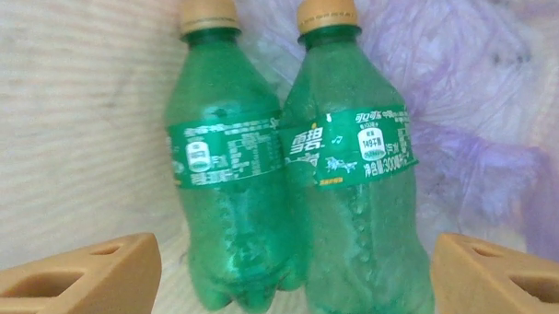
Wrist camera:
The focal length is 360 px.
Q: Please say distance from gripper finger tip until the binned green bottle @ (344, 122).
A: 75 mm
